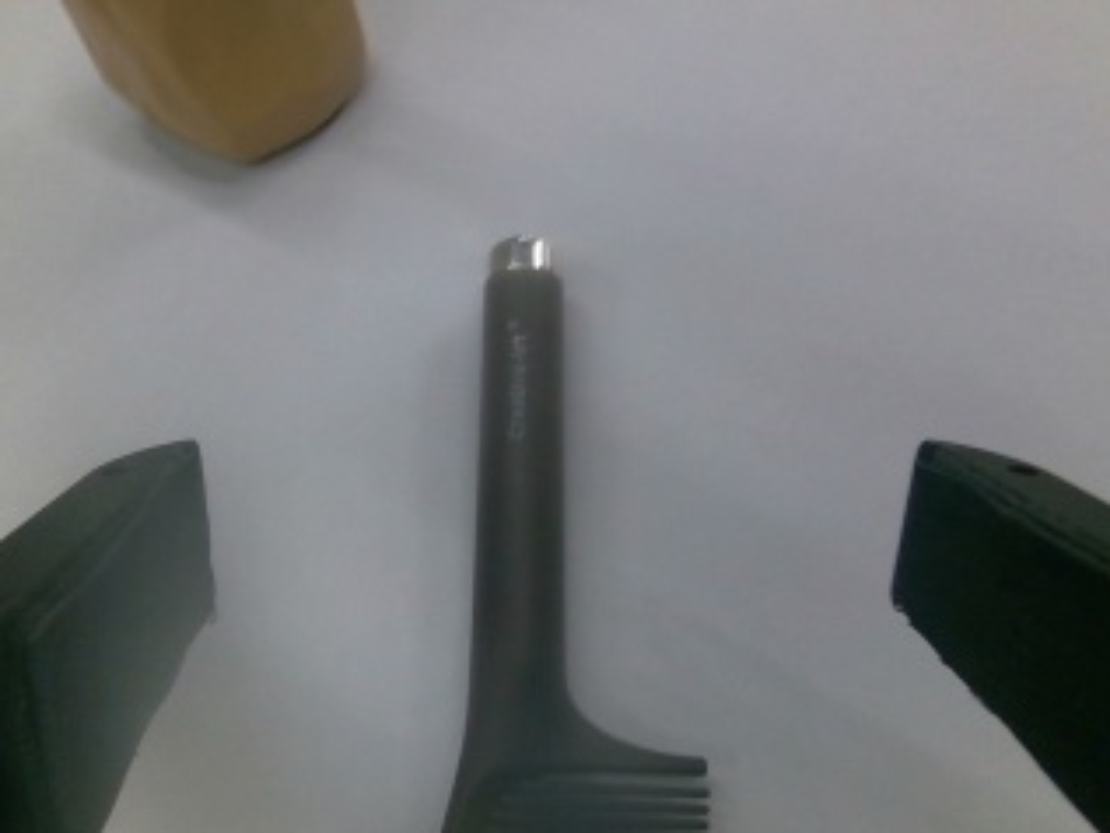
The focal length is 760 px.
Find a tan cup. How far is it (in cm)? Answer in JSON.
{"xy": [222, 61], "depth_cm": 19.8}
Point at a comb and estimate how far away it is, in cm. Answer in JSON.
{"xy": [523, 575], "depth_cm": 15.1}
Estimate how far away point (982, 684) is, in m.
0.082
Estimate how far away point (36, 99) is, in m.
0.256
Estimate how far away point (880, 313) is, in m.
0.180
